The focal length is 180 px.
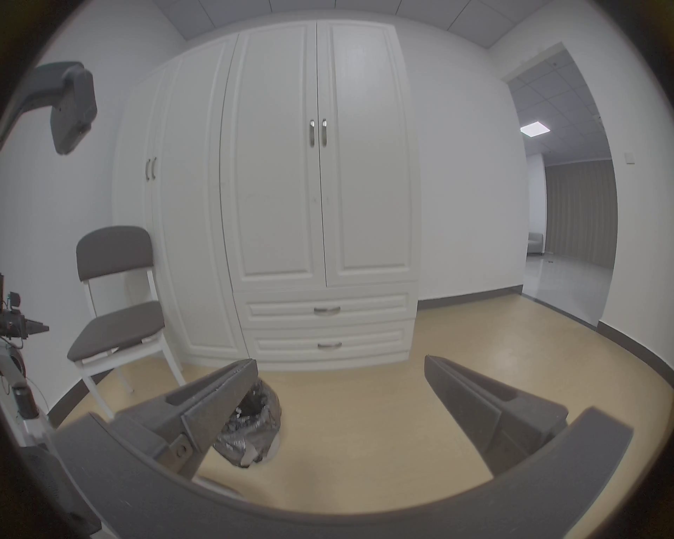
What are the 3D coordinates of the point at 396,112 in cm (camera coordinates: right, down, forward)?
(23.8, -63.0, 57.1)

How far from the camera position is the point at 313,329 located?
2.515 ft

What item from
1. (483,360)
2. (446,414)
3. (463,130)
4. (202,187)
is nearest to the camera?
(446,414)

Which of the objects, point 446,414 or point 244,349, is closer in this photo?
point 446,414

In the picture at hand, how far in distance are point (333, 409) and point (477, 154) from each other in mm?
1993

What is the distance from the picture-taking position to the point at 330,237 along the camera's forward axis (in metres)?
0.68

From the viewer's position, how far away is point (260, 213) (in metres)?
0.64

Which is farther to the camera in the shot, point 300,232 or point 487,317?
point 487,317

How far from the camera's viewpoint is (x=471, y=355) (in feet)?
2.66

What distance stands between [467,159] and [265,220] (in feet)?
5.14

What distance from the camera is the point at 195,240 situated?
639 millimetres

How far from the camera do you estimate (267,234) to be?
66.1cm

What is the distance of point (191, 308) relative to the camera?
0.71 metres

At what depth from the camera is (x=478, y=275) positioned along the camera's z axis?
1378 millimetres

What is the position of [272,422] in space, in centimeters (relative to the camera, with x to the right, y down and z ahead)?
(-16.7, 39.6, 37.0)

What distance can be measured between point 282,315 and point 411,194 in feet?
2.38

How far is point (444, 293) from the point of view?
1.39 meters

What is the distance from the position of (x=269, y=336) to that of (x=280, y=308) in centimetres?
15.8

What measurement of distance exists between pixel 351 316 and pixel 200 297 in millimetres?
685

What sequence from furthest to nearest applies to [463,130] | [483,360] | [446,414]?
1. [463,130]
2. [483,360]
3. [446,414]

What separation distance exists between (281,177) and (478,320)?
1552 mm

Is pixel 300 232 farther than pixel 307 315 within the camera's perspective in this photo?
No

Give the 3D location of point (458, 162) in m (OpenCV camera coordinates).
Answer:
(0.949, -0.836, 1.135)
